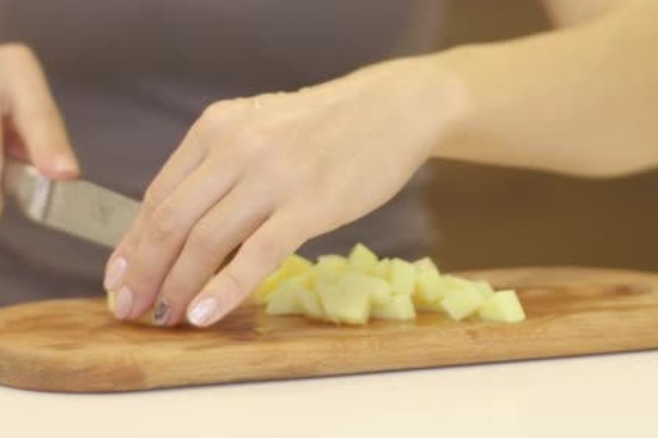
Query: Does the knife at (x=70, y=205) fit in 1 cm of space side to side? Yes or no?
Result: No.
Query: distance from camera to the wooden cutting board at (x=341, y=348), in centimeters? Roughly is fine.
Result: Roughly 93 cm.
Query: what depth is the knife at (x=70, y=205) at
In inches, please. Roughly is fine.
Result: Roughly 40 in.
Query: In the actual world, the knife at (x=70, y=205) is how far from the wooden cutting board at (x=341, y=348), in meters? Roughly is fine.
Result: Roughly 0.18 m.
